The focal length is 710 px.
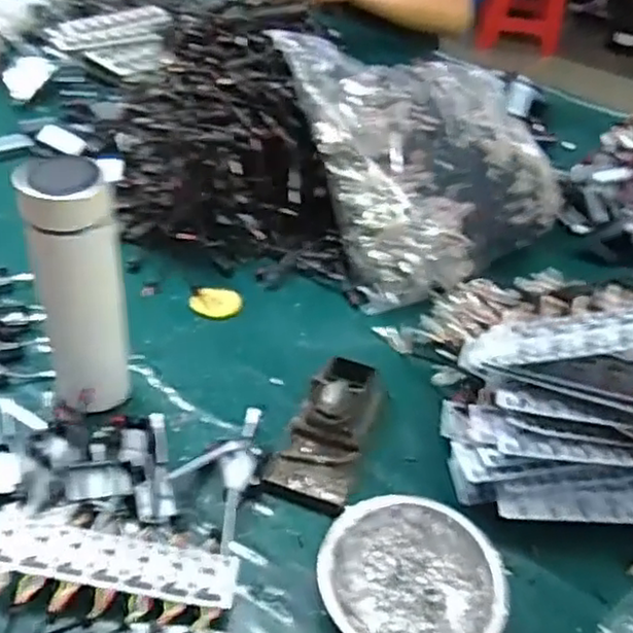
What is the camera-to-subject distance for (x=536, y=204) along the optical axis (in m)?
0.83

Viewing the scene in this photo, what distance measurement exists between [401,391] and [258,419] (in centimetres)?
15.8

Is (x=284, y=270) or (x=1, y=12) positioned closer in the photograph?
(x=284, y=270)

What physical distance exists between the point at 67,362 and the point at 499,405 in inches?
13.98

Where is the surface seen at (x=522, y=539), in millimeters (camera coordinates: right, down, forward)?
(165, 178, 570)

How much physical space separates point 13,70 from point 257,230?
1.662 ft

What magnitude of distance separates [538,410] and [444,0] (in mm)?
945

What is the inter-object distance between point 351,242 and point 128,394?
27.9cm

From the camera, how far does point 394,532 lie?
0.56m

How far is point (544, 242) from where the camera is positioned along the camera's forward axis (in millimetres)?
903

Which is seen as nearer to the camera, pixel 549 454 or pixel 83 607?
pixel 83 607

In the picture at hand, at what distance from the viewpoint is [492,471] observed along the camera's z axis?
0.55 metres

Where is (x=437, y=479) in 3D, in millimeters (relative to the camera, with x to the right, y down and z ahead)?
(107, 143, 625)

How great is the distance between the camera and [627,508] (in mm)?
560

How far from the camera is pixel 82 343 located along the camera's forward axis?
0.58 metres

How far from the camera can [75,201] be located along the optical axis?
512 millimetres

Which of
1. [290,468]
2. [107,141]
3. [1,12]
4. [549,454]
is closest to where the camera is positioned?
[549,454]

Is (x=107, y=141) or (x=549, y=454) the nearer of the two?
(x=549, y=454)

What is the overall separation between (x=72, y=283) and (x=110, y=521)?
0.18 meters

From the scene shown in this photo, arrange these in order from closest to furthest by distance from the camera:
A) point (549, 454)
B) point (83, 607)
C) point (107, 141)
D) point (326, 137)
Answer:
point (83, 607) < point (549, 454) < point (326, 137) < point (107, 141)

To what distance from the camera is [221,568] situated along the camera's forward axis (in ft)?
1.71

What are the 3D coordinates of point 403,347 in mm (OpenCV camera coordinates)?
(90, 32, 732)

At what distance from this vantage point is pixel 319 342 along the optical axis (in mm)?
741
